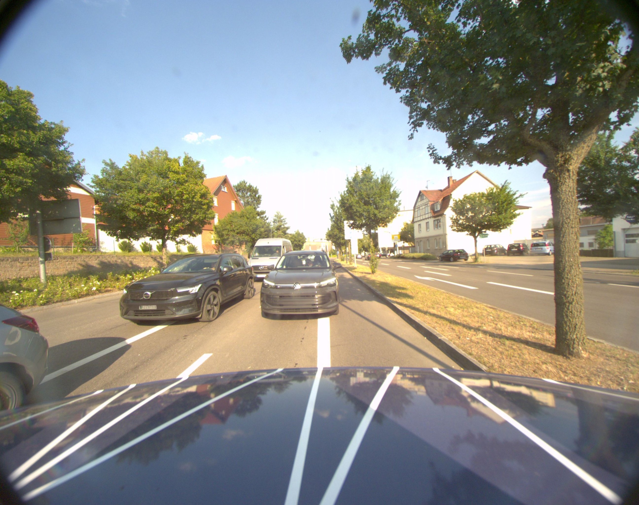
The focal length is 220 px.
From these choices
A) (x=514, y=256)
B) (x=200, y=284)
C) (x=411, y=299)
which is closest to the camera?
(x=200, y=284)

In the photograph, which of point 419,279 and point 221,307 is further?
point 419,279

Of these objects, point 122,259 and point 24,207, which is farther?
point 122,259

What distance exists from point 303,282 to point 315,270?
6.08 feet

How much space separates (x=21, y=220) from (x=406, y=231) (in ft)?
171

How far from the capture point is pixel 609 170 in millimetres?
10897

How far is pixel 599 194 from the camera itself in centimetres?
1182

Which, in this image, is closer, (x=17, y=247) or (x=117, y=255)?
(x=17, y=247)

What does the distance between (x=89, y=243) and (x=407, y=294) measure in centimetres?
2639

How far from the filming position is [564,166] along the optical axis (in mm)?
2433

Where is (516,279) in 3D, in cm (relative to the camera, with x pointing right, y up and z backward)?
(990, -123, -1134)

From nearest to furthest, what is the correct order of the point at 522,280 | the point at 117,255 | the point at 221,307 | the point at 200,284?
the point at 200,284, the point at 221,307, the point at 522,280, the point at 117,255

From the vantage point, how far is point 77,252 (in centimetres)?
1898

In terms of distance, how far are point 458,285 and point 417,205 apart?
3517 cm

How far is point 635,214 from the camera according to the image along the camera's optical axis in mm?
10739

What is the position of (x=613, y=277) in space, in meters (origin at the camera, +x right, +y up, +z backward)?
(14.02, -1.09, -10.75)

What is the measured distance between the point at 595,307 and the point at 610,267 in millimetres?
13485

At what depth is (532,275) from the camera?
1262 centimetres

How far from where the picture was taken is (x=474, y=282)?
1057 cm

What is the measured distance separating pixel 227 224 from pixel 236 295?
1996cm

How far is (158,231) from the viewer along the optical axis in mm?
14901

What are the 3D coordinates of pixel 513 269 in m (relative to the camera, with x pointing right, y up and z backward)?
(13.57, -1.05, -15.81)

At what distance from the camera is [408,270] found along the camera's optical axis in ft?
58.1
